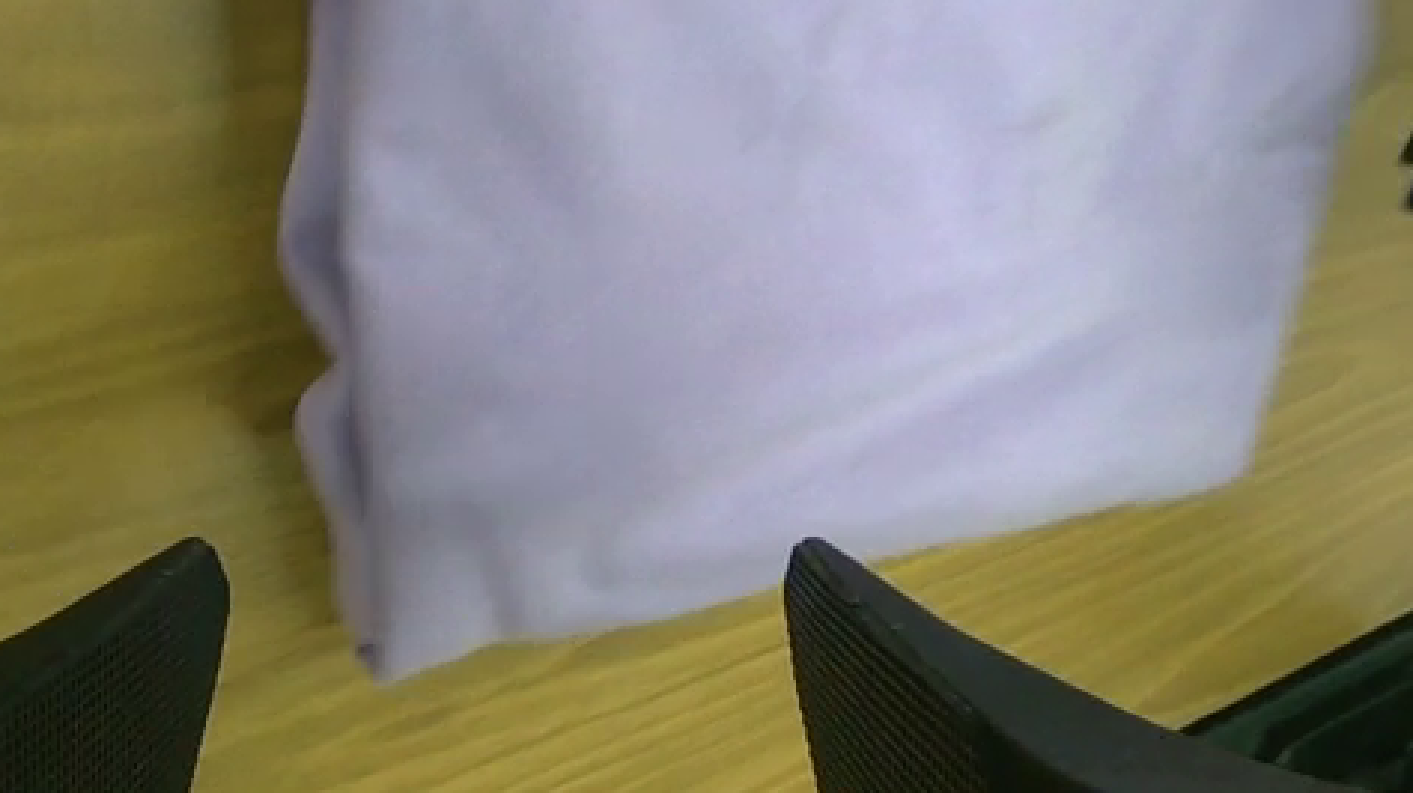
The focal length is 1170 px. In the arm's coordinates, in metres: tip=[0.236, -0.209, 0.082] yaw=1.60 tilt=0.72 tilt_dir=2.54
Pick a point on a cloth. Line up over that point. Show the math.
Cloth: at (833, 79)
Spot straight below the gripper: (372, 453)
Error right in the picture: about 0.081 m
Error up in the picture: about 0.058 m
Picture right, in the arm's axes = (cos(yaw), sin(yaw)) = (cos(1.60), sin(1.60)) = (-0.029, 1.000)
Picture up, in the arm's axes = (-sin(yaw), cos(yaw)) = (-1.000, -0.029)
Move = error right * picture right + error up * picture up = 0.081 * (-0.029, 1.000) + 0.058 * (-1.000, -0.029) = (-0.060, 0.079) m
Target = tip + move = (0.236, -0.209) + (-0.060, 0.079) = (0.176, -0.130) m
Distance to move = sqrt((-0.060)^2 + 0.079^2) = 0.099 m
Already lined up (within 0.02 m)? 0.099 >= 0.02, so no
